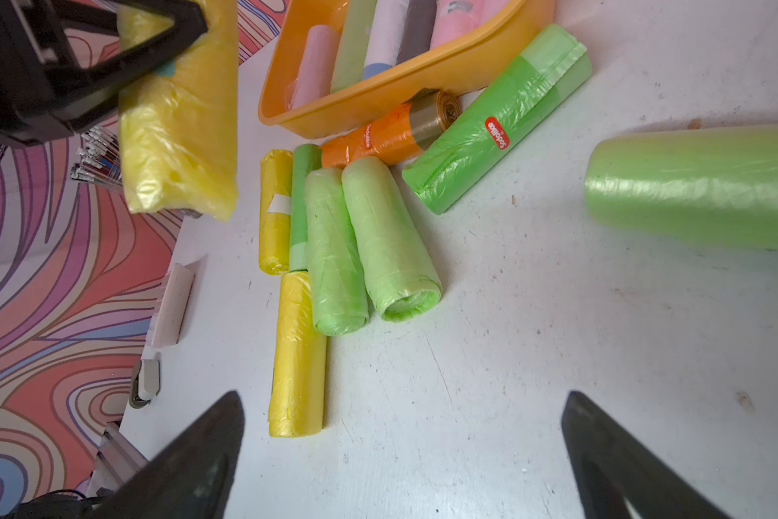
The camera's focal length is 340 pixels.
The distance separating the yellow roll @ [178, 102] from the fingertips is 18.9 centimeters.
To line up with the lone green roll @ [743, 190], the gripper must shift right.
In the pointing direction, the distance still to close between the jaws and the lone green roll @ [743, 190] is 7.5 centimeters.
